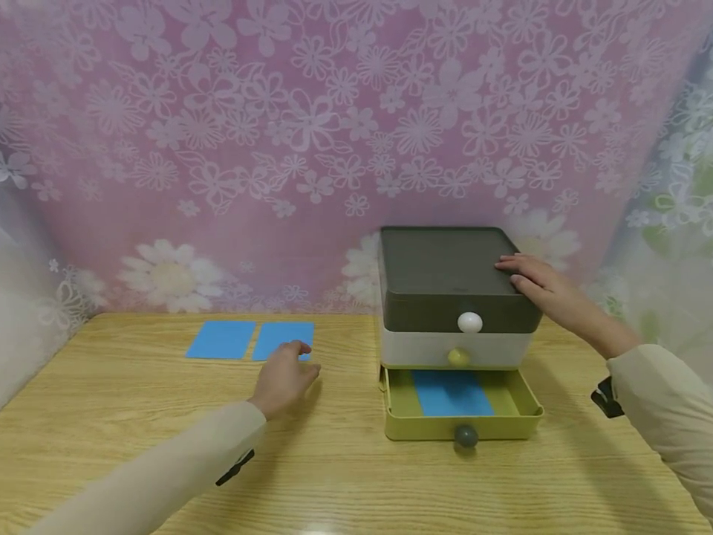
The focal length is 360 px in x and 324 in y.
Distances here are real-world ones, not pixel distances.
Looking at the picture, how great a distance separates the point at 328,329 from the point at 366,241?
0.20 meters

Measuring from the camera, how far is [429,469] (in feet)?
1.45

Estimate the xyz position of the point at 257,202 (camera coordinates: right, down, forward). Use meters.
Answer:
(-0.153, -0.111, 0.546)

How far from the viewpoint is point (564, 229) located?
599 mm

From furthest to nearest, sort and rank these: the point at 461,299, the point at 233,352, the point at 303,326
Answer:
the point at 303,326, the point at 233,352, the point at 461,299

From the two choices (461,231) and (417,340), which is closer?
(417,340)

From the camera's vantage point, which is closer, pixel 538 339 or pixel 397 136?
pixel 397 136

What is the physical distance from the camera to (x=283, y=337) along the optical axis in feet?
2.13

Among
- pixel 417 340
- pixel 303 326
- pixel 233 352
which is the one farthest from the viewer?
pixel 303 326

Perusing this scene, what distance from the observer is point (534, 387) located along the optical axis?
0.56 metres

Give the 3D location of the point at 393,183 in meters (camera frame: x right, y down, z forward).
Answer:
(0.056, -0.139, 0.537)

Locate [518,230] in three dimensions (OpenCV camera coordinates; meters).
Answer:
(0.269, -0.068, 0.597)

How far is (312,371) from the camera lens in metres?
0.49

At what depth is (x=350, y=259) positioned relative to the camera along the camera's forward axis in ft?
2.06

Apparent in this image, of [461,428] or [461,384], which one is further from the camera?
[461,384]

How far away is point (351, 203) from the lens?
0.55m

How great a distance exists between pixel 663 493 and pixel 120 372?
2.490 ft

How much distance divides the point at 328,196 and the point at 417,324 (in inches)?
9.88

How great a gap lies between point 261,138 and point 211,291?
0.33 metres

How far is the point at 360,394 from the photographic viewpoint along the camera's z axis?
53.8cm

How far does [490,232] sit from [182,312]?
1.971ft

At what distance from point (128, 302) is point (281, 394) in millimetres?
443

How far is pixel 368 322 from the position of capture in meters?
0.68
